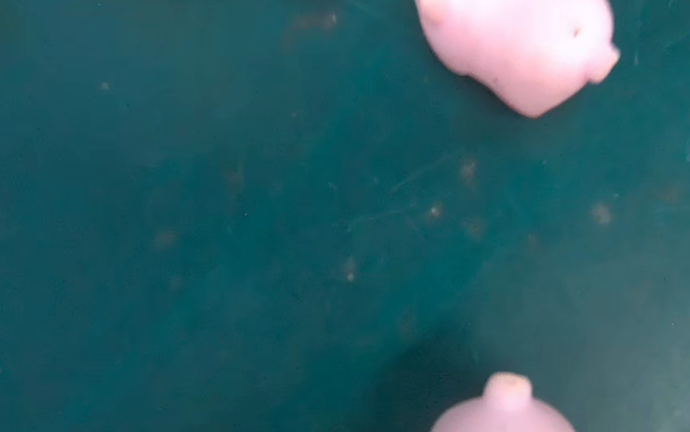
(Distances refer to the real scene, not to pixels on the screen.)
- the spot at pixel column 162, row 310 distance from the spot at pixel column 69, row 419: 1.0 inches
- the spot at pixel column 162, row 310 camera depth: 5.2 inches
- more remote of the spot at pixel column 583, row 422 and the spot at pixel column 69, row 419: the spot at pixel column 69, row 419
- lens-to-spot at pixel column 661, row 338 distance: 4.0 inches
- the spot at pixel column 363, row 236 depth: 4.8 inches
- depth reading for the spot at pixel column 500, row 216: 4.6 inches
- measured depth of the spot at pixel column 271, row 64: 5.4 inches
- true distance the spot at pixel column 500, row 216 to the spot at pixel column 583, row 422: 1.7 inches
